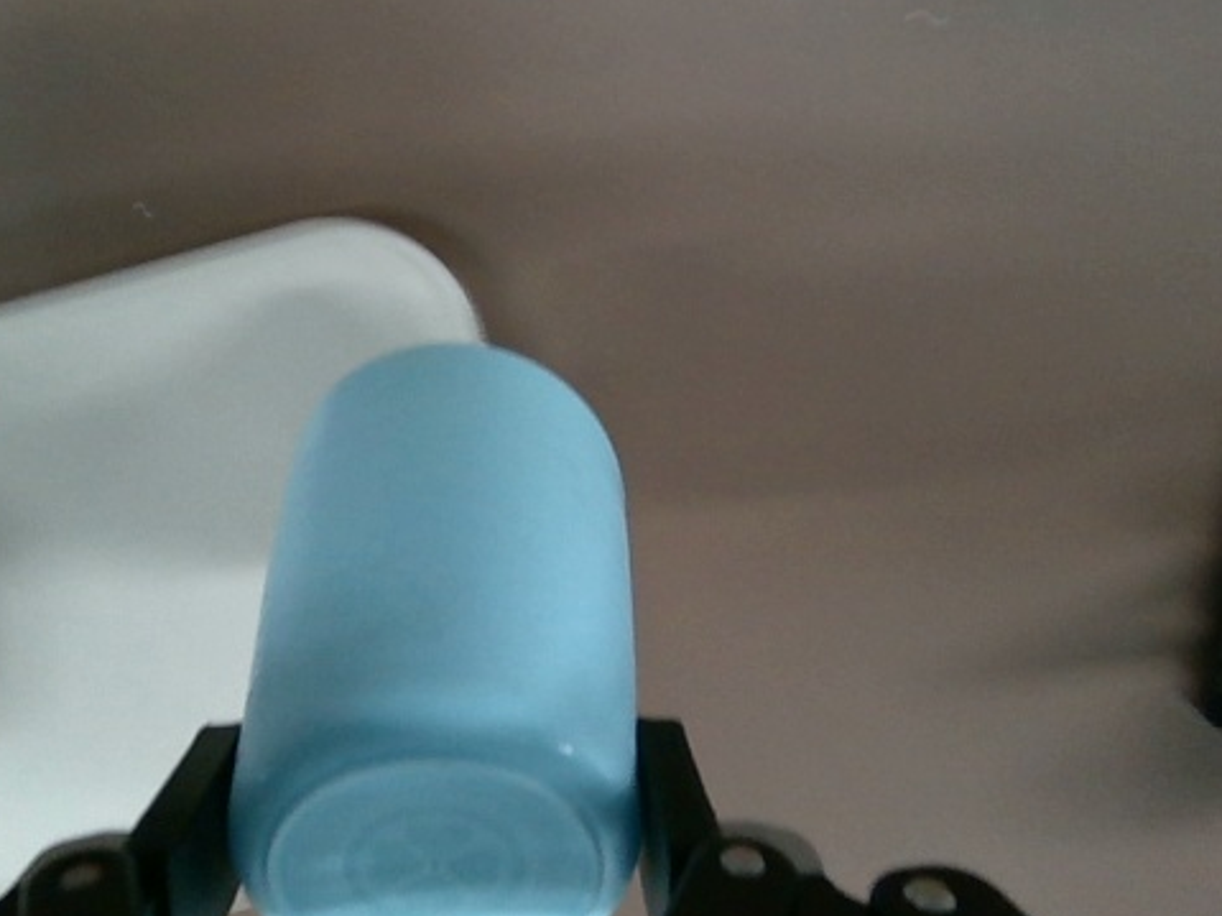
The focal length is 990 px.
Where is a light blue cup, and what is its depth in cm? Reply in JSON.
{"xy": [437, 815], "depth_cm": 12.0}
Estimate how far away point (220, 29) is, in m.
0.234
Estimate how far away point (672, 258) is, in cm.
26.5
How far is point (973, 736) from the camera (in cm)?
34.7
